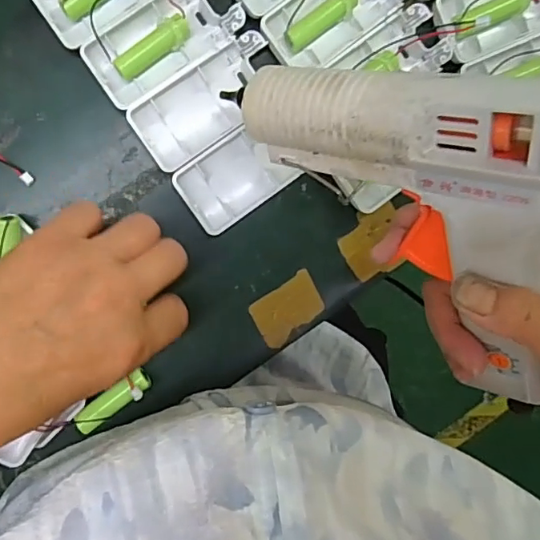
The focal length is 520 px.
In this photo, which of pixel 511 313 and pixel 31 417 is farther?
pixel 511 313

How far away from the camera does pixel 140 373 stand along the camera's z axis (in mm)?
315

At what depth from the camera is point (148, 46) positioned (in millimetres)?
291

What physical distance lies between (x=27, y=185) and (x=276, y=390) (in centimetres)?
19.3

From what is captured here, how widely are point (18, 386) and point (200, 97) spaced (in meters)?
0.199

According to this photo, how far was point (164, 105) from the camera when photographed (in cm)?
30.8

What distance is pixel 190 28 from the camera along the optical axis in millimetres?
305

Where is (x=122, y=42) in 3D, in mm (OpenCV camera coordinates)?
(-89, -136, 294)

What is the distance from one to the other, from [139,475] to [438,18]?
0.308 metres

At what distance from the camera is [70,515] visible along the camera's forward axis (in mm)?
197

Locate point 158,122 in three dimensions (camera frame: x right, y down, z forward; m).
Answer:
(-0.069, -0.091, 0.308)

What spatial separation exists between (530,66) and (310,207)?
16.8 cm

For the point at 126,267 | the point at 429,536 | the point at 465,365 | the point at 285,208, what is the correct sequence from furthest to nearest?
the point at 285,208 > the point at 465,365 > the point at 126,267 > the point at 429,536

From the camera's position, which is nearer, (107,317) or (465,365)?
(107,317)

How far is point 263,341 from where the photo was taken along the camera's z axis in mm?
340

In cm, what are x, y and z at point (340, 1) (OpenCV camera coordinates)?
(4.2, -16.2, 31.0)

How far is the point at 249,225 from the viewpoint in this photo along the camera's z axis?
0.329 m

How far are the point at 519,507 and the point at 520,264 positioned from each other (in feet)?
0.349

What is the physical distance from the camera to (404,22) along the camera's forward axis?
0.323m

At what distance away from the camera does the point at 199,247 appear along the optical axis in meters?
0.327

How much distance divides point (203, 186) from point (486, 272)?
164 millimetres

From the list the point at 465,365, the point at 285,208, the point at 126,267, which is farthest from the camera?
the point at 285,208

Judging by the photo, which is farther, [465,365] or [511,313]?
[465,365]
